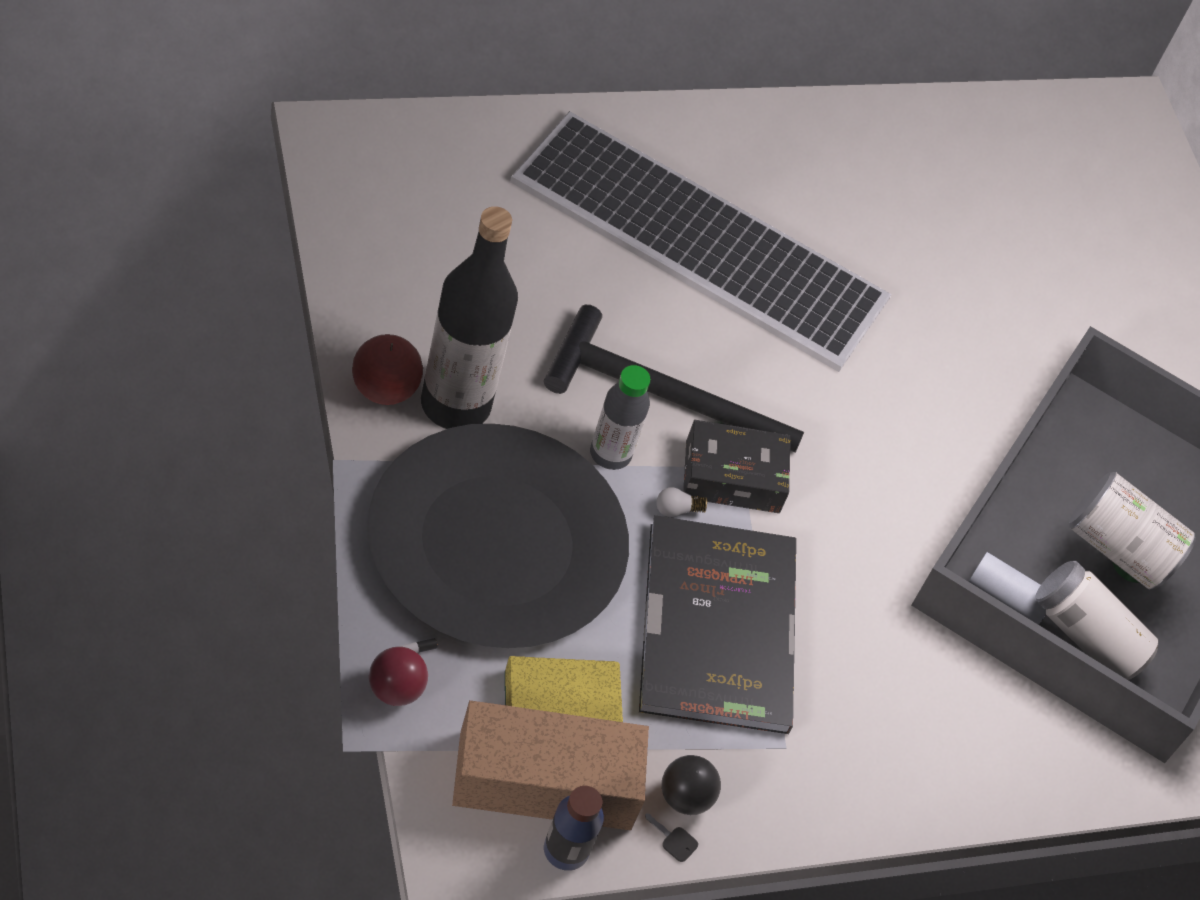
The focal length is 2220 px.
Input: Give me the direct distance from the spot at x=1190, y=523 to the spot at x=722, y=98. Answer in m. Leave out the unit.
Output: 0.75
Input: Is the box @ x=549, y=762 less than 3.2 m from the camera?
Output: yes
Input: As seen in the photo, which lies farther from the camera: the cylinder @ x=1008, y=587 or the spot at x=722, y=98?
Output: spot at x=722, y=98
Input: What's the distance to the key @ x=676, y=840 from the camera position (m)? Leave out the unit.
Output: 2.10
